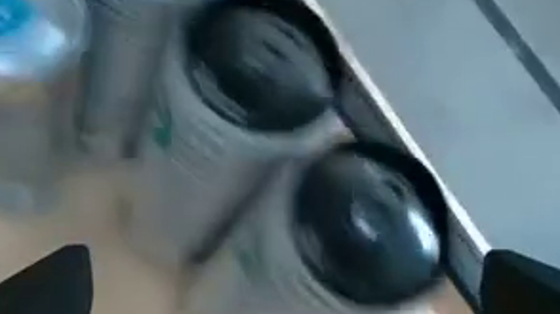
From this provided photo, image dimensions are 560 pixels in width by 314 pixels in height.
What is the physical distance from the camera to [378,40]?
1660mm

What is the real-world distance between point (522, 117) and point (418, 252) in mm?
1676

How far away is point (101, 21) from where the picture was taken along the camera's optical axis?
0.22m

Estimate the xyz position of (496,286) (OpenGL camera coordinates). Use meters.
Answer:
(0.036, -0.022, -0.104)

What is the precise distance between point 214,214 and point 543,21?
6.335 feet

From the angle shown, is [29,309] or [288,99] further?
[288,99]

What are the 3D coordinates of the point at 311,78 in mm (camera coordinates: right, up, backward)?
(10, 25, -197)

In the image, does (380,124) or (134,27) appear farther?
(380,124)

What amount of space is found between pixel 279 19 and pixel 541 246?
60.62 inches

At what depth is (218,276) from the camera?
23.2cm

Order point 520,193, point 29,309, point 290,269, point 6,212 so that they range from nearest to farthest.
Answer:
point 29,309 < point 290,269 < point 6,212 < point 520,193

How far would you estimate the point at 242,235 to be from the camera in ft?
0.68

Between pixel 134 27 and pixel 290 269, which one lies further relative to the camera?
pixel 134 27

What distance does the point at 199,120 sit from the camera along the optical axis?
0.613 feet

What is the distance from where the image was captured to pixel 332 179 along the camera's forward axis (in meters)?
0.18

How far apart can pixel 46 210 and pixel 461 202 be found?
4.453 ft

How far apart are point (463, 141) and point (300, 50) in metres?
1.49

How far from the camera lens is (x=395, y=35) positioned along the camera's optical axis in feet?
5.54

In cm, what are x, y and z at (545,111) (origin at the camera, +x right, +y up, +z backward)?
(74.2, 12.8, -177.2)

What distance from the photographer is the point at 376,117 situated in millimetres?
444

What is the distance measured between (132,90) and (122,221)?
0.08 meters

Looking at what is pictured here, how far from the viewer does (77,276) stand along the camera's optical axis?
9.2 cm

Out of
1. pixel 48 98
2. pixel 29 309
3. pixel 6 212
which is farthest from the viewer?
pixel 6 212
